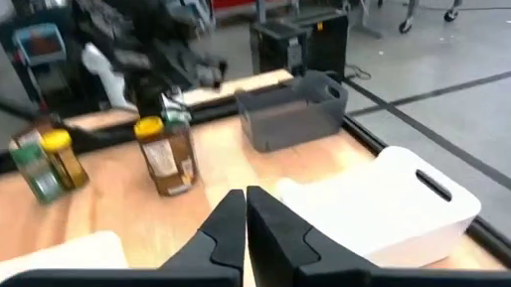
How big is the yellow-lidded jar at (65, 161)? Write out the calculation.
Actual size ~ 11.1 cm
Edge pixels: (50, 131), (78, 186)
Apparent size = sqrt((78 - 50)**2 + (186 - 131)**2) = 62 px
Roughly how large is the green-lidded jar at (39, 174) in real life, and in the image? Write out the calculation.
Actual size ~ 11.0 cm
Edge pixels: (21, 146), (55, 199)
Apparent size = sqrt((55 - 21)**2 + (199 - 146)**2) = 63 px
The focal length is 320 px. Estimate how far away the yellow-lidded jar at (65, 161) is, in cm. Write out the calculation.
Distance = focal length * actual size / apparent size = 320 * 11.1 / 62 = 57.3 cm
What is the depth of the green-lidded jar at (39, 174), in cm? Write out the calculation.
Distance = focal length * actual size / apparent size = 320 * 11.0 / 63 = 55.9 cm
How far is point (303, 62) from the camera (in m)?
2.448
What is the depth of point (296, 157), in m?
0.593
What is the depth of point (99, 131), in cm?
73.0
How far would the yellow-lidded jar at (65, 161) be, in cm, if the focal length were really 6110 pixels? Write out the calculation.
Distance = focal length * actual size / apparent size = 6110 * 11.1 / 62 = 1093.9 cm
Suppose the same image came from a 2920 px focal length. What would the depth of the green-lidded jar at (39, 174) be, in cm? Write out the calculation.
Distance = focal length * actual size / apparent size = 2920 * 11.0 / 63 = 509.8 cm
